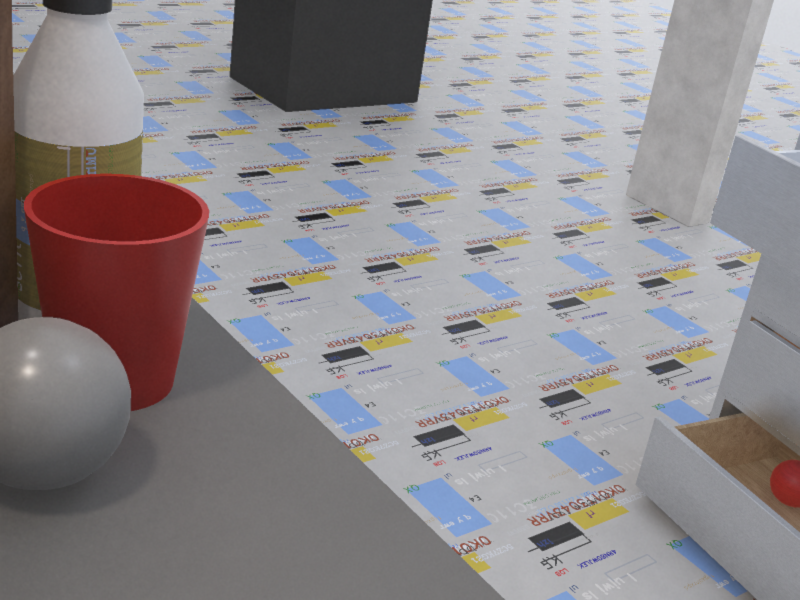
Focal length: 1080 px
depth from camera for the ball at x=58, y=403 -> 15.4 inches.
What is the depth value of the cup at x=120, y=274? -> 17.3 inches.
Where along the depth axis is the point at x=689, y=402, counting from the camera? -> 76.0 inches.
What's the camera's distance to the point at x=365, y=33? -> 123.7 inches.
